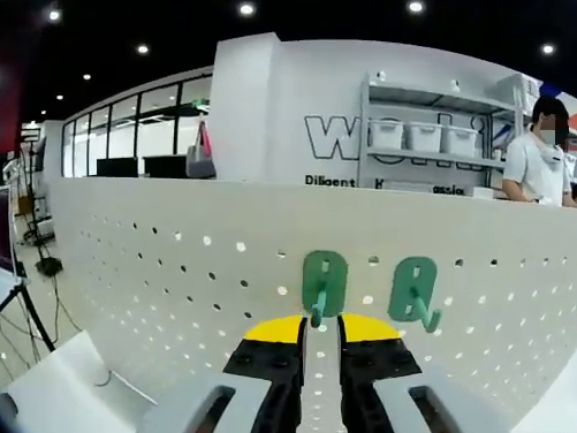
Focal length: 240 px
Between the green hook at (323, 288) and the white pegboard at (157, 263), the nearer to the camera turns out to be the green hook.
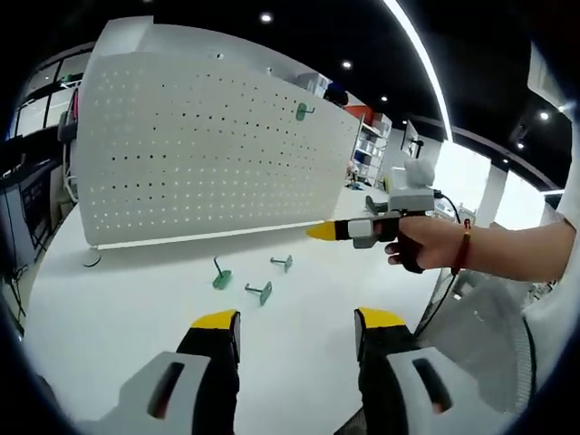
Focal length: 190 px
Between point (430, 125) and point (326, 294), the nearer to the camera turns out to be point (326, 294).
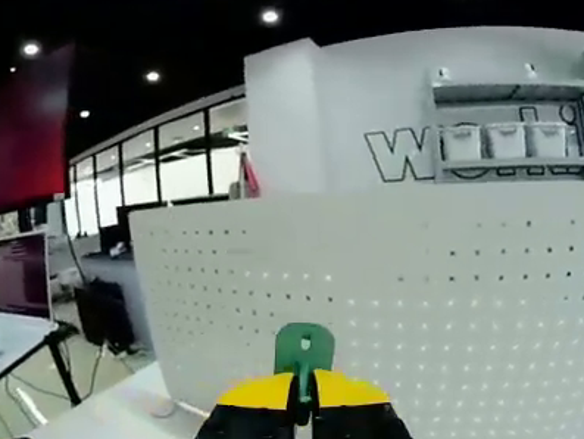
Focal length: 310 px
Between the green hook at (303, 346) and point (365, 87), the nearer to the camera turns out to be the green hook at (303, 346).
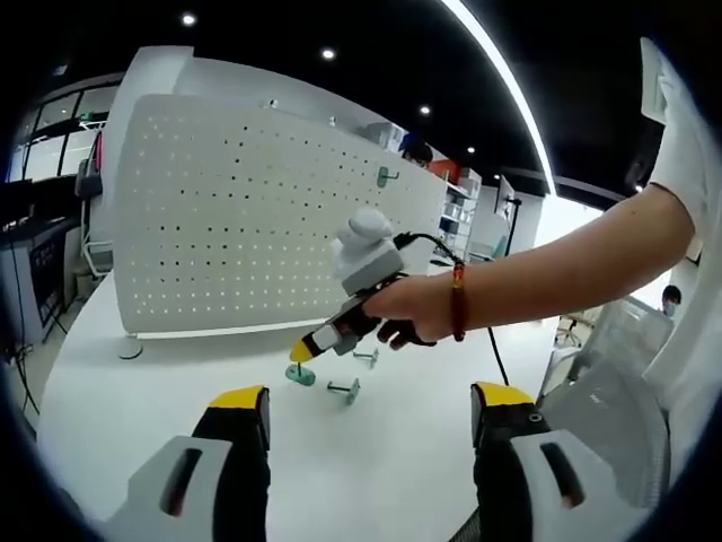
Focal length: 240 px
Between point (178, 167) and the tall white pegboard at (248, 215), the nearer to the camera turns out to be point (178, 167).
